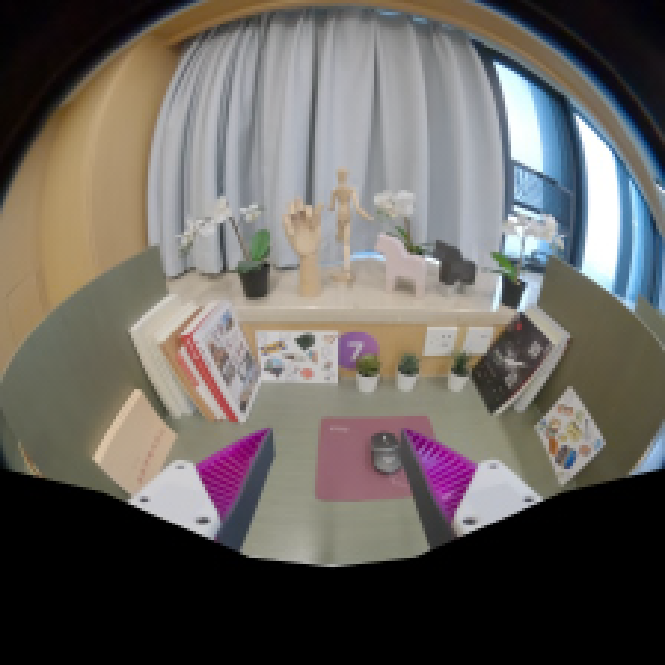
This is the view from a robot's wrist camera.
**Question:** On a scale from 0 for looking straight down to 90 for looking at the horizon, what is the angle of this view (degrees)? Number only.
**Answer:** 59

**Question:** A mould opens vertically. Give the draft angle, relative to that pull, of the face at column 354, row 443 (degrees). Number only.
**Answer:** 89

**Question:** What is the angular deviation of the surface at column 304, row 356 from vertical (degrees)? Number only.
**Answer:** 9

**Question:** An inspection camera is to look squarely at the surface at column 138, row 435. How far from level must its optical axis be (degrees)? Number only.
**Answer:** 10

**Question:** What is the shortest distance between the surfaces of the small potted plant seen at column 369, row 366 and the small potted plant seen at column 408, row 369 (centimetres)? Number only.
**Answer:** 5.0

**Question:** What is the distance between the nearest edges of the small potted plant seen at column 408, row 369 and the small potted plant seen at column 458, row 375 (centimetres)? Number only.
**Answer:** 9.8

